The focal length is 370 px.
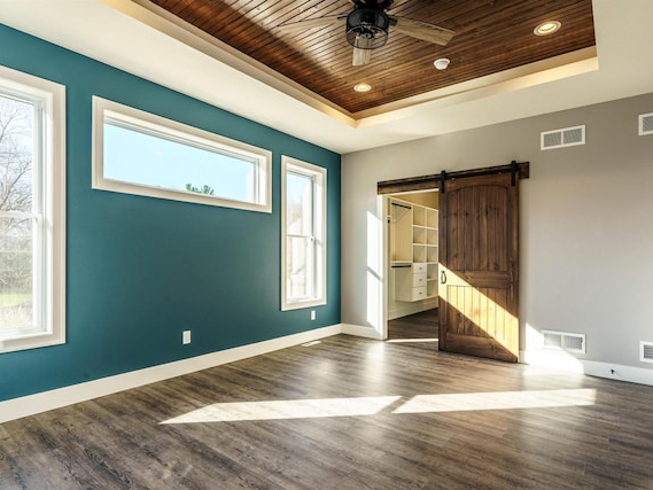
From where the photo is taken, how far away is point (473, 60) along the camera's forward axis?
3.62m

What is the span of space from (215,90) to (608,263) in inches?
177

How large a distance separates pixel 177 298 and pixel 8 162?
5.96 ft

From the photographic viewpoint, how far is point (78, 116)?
3202 millimetres

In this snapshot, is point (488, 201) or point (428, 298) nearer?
point (488, 201)

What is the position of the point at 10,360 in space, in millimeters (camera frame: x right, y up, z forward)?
(-2367, -871, 2816)

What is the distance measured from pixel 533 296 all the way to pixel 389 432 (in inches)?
107

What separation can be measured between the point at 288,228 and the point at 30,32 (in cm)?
336

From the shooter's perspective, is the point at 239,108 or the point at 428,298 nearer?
the point at 239,108

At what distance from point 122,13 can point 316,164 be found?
11.1 ft

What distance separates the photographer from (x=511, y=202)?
451 centimetres

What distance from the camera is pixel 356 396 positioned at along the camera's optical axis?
3336 mm

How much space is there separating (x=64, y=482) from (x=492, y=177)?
486cm

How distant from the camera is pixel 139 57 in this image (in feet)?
10.7

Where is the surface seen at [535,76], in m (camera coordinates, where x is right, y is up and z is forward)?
(2.03, 1.64, 3.63)

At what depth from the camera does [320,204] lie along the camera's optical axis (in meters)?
5.87

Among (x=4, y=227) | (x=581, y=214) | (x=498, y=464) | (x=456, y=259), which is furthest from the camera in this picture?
(x=456, y=259)

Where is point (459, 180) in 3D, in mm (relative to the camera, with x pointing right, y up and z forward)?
(1750, 843, 4902)

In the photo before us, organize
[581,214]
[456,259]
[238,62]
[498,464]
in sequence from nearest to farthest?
[498,464], [238,62], [581,214], [456,259]

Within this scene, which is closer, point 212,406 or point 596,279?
point 212,406

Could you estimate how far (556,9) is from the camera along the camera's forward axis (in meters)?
2.84

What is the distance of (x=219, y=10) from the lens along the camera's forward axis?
2895mm

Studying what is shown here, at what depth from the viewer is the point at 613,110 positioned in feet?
12.8
